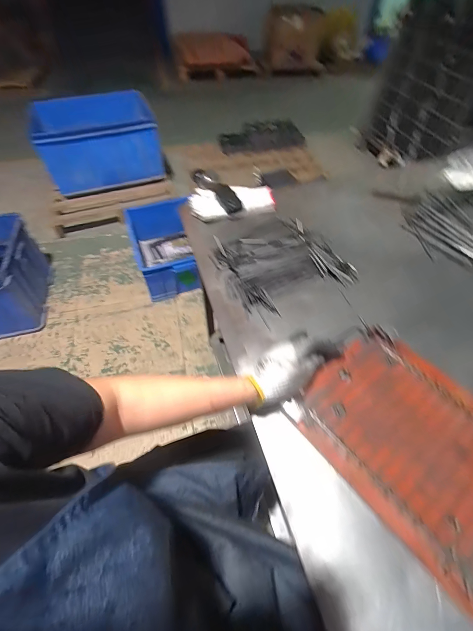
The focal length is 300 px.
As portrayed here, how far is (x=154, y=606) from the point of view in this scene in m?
0.22

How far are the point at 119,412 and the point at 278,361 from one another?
225 millimetres

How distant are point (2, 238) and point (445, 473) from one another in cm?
184.9

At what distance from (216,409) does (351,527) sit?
0.23 meters

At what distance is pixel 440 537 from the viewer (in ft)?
1.16

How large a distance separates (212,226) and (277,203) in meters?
0.18

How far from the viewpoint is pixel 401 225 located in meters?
0.72

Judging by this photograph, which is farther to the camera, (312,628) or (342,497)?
(312,628)

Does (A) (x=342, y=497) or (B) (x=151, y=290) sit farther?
(B) (x=151, y=290)

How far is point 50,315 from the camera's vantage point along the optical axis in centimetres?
147.3

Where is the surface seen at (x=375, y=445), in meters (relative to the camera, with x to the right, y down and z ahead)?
(0.199, 0.184, 0.421)

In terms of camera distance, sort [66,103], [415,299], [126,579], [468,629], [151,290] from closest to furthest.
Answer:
[126,579]
[468,629]
[415,299]
[151,290]
[66,103]

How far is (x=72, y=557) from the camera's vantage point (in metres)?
0.18

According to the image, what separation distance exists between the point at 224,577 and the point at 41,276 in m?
1.63

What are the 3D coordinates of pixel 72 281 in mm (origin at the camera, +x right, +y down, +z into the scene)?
(-899, -185, 1618)

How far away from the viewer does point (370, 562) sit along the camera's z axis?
352mm

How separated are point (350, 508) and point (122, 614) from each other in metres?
0.30

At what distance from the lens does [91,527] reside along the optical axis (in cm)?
20.3

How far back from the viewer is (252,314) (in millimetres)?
579

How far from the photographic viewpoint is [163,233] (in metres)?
1.79

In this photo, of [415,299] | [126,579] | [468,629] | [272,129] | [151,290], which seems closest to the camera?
[126,579]

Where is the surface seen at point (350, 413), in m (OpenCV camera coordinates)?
(0.175, 0.150, 0.451)

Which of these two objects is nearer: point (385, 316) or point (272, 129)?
point (385, 316)
